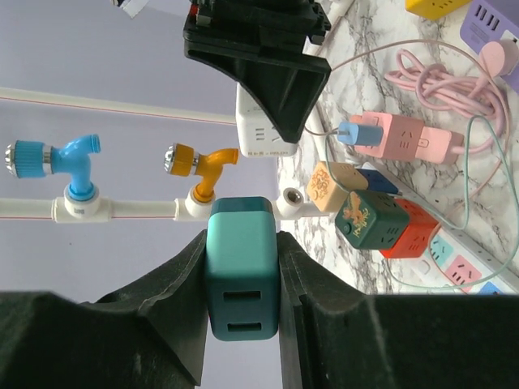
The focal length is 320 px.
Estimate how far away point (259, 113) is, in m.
0.275
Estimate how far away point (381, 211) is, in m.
0.353
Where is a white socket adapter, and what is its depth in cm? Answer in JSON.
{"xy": [260, 139], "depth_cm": 29.1}
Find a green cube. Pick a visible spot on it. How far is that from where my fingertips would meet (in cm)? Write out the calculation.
Where the fingertips would meet: at (248, 238), depth ≈ 14.9 cm
Green cube: at (370, 219), depth ≈ 35.4 cm
Ahead = object depth − fingertip depth = 35.4 − 14.9 = 20.5 cm
Right of the fingertips ≈ 12.7 cm
Down from the fingertips ≈ 0.5 cm
Straight-line distance = √(ahead² + right² + down²) = √(20.5² + 12.7² + 0.5²) = 24.1 cm
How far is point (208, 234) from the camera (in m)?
0.121
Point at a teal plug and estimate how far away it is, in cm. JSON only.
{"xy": [242, 265], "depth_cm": 10.8}
